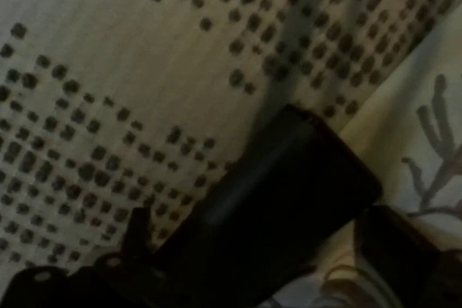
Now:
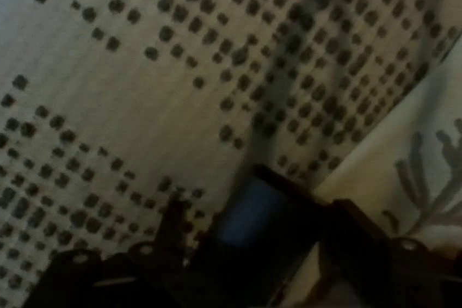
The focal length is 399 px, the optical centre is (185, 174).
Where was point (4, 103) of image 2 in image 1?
[3, 54]
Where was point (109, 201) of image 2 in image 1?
[117, 153]
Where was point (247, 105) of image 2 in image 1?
[258, 47]
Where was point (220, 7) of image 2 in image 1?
out of view
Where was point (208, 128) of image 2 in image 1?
[218, 73]
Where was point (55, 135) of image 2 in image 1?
[58, 85]
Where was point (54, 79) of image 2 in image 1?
[54, 25]
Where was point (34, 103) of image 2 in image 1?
[34, 53]
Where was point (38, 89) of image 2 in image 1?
[38, 37]
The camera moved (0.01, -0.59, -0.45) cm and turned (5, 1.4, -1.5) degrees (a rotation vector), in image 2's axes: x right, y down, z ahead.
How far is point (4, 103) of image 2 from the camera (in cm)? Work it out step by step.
In image 1: (3, 54)
Lens distortion: small
With the camera's turn undone = (3, 54) rotated by (-5, -1.4, 1.5) degrees = (-2, 85)
Parallax in y = 85 - 103 = -18 px
Pixels from centre = 85 - 174 = -89 px
Depth = (focal length × move down - pixels from centre × move ahead) / parallax = (399 × (-0.59) - (-89) × (-0.45)) / (-18) = (-235.41 - 40.05) / (-18) = -275.46 / (-18) = 15.3 cm
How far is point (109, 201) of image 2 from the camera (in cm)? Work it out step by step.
In image 1: (117, 153)
Lens distortion: small
With the camera's turn undone = (117, 153) rotated by (-5, -1.4, 1.5) degrees = (107, 186)
Parallax in y = 186 - 201 = -15 px
Pixels from centre = 186 - 174 = 12 px
Depth = (focal length × move down - pixels from centre × move ahead) / parallax = (399 × (-0.59) - 12 × (-0.45)) / (-15) = (-235.41 - (-5.4)) / (-15) = -230.01 / (-15) = 15.3 cm
